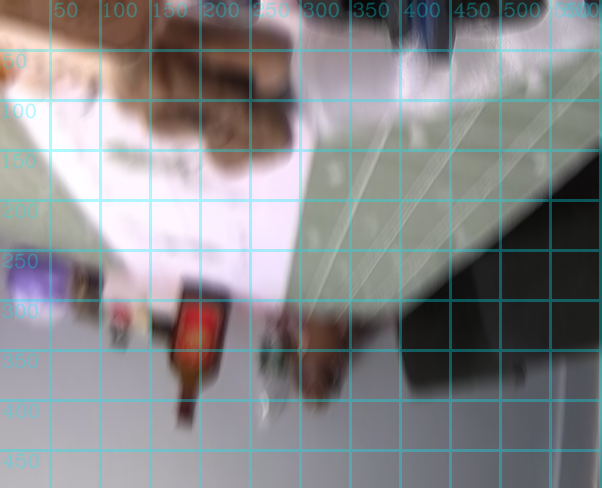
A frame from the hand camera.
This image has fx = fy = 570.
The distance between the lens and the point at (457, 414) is 1.120 m.
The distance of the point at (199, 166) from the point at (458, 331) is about 0.416 m.
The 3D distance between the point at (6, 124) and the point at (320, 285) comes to 0.501 m.
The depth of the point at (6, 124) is 0.517 m.
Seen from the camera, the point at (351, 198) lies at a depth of 0.520 m.
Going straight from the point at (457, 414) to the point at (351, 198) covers 0.772 m.
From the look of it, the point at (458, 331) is 0.736 m from the camera.
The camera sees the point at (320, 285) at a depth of 0.848 m.
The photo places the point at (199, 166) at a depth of 0.521 m.
